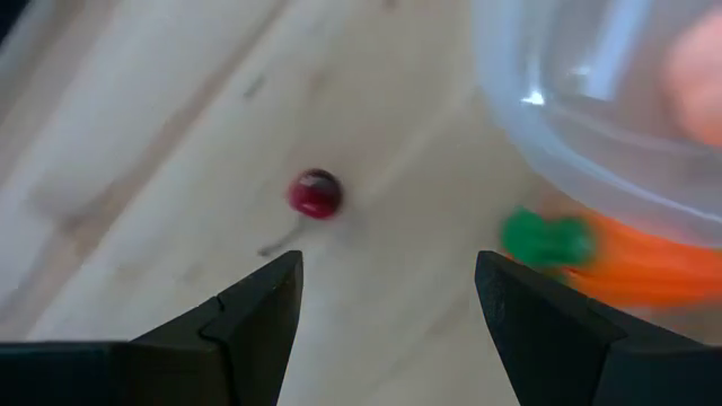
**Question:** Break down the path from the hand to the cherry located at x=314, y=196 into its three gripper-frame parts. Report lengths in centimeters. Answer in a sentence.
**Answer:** Head 3.2 cm to the left, 0.4 cm up and 5.7 cm forward.

